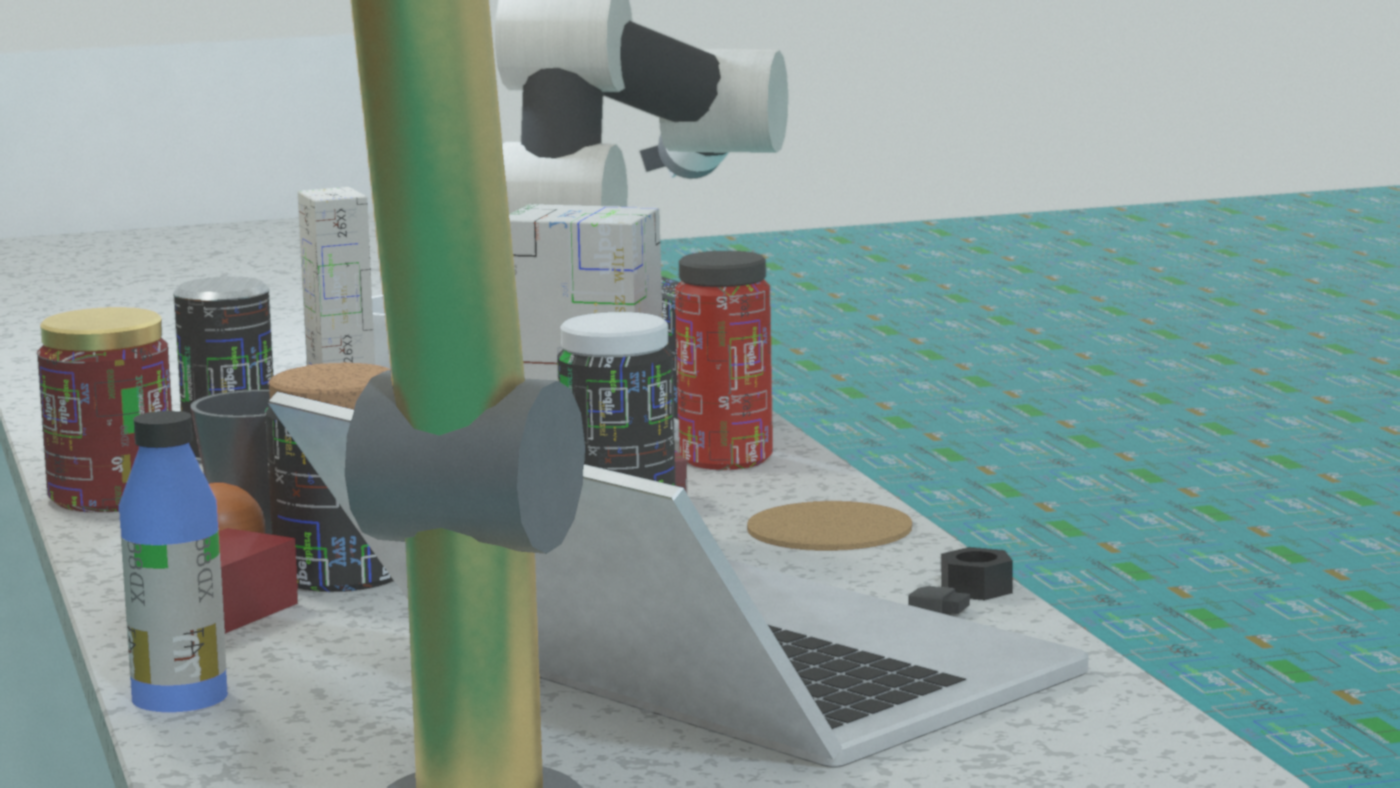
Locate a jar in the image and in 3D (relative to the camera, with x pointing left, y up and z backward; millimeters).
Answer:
(724, 360), at (-16, 23, -2087)

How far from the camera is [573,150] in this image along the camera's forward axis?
236.2 cm

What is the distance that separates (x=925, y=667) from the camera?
5.391 ft

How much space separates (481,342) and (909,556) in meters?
0.623

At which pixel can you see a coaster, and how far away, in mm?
(829, 525), 1954 mm

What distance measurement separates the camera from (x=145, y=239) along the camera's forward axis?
3039 mm

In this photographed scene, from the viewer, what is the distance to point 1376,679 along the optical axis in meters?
3.692

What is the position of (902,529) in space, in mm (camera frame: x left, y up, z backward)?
(-127, -85, -1941)

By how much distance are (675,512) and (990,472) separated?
3.284 metres

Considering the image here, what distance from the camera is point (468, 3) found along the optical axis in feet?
4.204

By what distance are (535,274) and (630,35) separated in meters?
0.326

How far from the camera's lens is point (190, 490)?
1.622 meters

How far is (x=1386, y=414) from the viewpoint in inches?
196.22

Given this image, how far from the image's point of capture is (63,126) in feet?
10.034

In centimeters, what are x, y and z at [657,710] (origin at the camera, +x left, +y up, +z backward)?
(2.2, -16.4, -161.4)

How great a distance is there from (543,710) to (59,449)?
1.772 feet

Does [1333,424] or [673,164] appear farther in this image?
[1333,424]

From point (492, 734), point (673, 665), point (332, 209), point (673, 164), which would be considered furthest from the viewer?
point (673, 164)

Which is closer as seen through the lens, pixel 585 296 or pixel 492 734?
pixel 492 734
